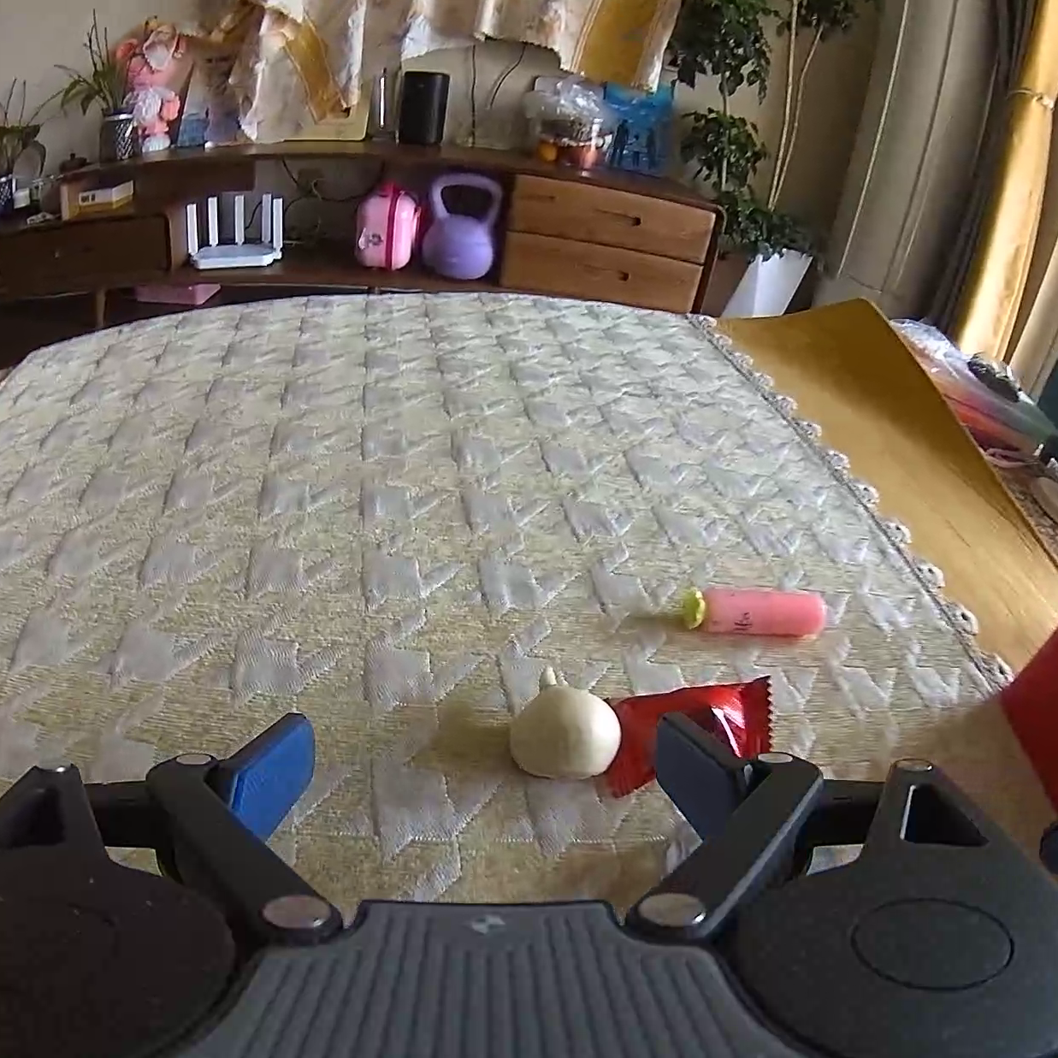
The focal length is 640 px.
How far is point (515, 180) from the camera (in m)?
1.283
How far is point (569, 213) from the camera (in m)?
1.330
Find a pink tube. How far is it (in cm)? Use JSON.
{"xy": [762, 612], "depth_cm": 22.6}
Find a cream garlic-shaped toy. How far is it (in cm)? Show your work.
Location: (565, 736)
Endpoints: (520, 710), (611, 763)
Size in pixels = sqrt((611 - 520)**2 + (763 - 710)**2) = 105 px
Physical size ~ 3.0 cm
Distance = focal length * physical size / size in pixels = 640 * 3.0 / 105 = 18.3 cm
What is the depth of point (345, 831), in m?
0.161
